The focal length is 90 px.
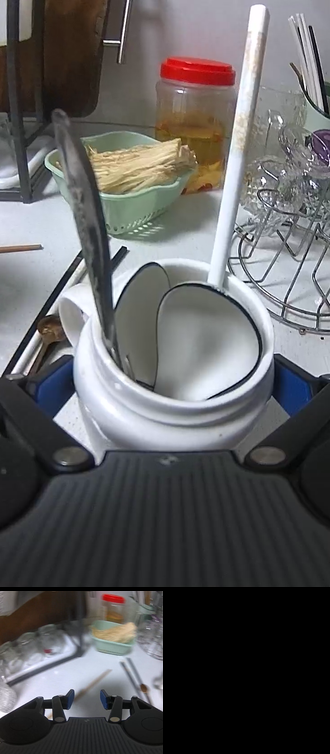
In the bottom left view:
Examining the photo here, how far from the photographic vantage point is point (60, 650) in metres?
0.27

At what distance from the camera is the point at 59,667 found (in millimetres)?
258

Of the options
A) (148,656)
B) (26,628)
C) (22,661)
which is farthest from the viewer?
(148,656)

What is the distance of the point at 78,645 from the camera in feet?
0.82

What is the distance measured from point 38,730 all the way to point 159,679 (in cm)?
32.9

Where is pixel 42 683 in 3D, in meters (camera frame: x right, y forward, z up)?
(-0.100, 0.228, -0.029)

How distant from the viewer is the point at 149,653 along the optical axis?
0.29 meters

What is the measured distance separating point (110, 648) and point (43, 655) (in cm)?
19.6

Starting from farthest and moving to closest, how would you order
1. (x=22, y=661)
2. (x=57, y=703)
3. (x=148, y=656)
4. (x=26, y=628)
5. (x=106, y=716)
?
(x=148, y=656)
(x=22, y=661)
(x=26, y=628)
(x=106, y=716)
(x=57, y=703)

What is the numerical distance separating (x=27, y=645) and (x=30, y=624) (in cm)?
6.4

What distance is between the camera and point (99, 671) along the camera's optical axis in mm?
249

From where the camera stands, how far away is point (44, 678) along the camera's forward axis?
0.24 metres

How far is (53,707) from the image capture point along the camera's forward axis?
0.254 feet

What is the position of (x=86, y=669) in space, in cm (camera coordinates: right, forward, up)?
(1.2, 25.3, 0.9)

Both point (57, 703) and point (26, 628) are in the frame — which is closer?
point (57, 703)

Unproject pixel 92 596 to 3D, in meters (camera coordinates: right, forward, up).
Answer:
(0.033, 0.232, 0.250)

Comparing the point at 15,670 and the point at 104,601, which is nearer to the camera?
the point at 15,670

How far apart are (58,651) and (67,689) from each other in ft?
0.39

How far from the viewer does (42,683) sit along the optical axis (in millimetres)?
229

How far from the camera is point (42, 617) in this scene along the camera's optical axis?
0.22 metres

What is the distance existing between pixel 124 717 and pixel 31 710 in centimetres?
18.6

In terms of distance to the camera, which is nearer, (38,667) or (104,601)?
(38,667)

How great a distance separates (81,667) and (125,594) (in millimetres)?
420
